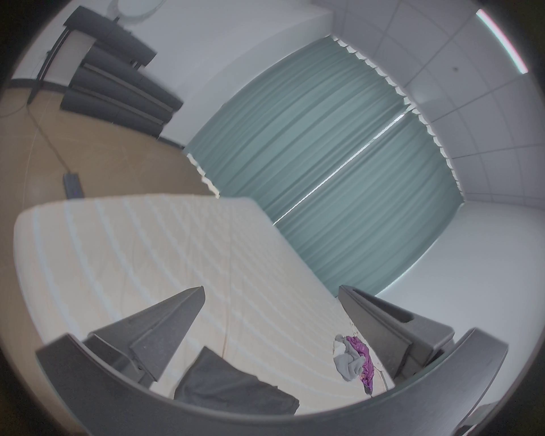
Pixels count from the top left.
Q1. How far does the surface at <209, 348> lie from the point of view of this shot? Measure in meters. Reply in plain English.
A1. 0.23 m from the camera.

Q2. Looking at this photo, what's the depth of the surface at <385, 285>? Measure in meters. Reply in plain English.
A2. The depth is 1.60 m.

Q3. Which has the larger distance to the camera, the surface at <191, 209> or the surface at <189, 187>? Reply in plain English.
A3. It's the surface at <189, 187>.

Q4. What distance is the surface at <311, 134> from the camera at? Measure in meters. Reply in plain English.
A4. 1.52 m, roughly.

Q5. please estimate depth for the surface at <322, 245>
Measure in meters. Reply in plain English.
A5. About 1.67 m from the camera.

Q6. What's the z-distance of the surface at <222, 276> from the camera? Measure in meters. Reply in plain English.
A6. The camera is 0.43 m from the surface at <222, 276>.

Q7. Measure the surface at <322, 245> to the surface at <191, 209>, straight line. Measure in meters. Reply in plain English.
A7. ~1.50 m

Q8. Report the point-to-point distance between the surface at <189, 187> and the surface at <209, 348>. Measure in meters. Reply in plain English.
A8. approx 1.50 m

